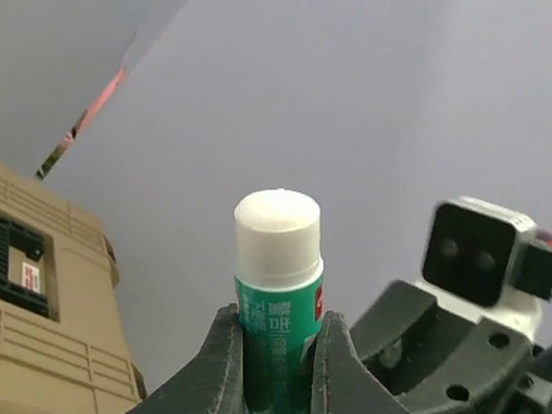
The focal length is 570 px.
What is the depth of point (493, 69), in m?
0.734
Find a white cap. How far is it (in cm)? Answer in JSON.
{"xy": [278, 237], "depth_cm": 11.3}
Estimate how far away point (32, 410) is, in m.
0.428
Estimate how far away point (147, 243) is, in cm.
85.8
